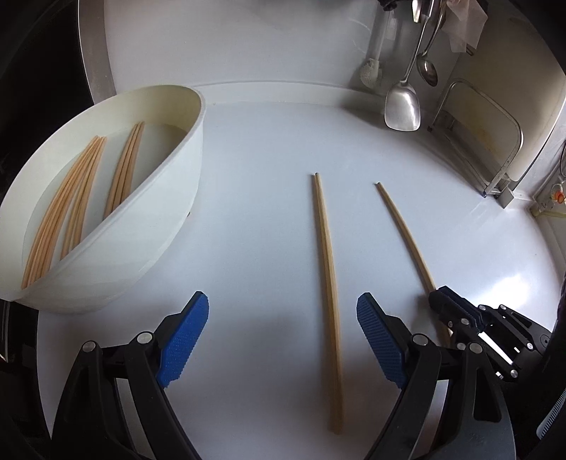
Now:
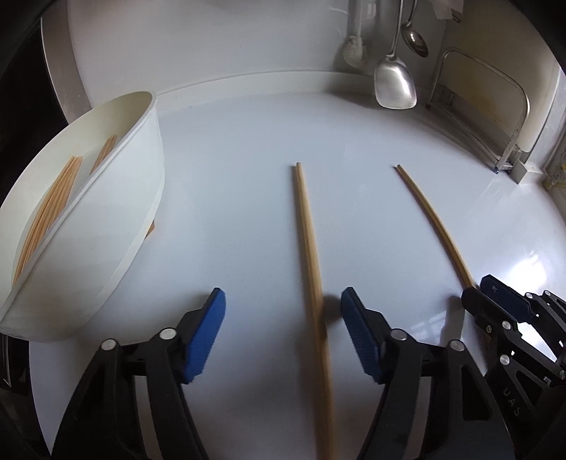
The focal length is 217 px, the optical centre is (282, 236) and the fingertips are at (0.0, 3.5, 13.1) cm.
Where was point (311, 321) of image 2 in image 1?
[327, 320]
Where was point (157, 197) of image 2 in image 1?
[190, 203]
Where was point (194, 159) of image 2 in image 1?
[223, 159]
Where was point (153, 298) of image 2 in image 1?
[170, 292]
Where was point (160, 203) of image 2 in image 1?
[192, 206]
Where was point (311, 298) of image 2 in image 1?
[327, 299]
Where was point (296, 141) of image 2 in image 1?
[314, 153]
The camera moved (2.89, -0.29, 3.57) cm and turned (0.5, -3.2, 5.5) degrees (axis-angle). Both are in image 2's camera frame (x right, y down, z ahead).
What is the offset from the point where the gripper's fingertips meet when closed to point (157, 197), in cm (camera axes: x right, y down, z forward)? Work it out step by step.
Same point in image 1: (190, 203)
Lens distortion: too large to triangulate
Depth by eye: about 14.8 cm
Right of the camera: about -9.8 cm
Down from the camera: about -3.1 cm
Offset = (right, down, depth) - fingertips = (-9.8, -3.1, 14.8) - (0.0, 3.5, 13.1) = (-9.8, -6.6, 1.7) cm
Between the fingers? no
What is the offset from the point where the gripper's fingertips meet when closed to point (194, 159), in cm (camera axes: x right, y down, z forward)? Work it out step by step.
Same point in image 1: (223, 159)
Lens distortion: too large to triangulate
Depth by eye: about 20.3 cm
Right of the camera: about -9.2 cm
Down from the camera: about -8.0 cm
Offset = (right, down, depth) - fingertips = (-9.2, -8.0, 20.3) - (0.0, 3.5, 13.1) = (-9.2, -11.5, 7.2) cm
Between the fingers? no
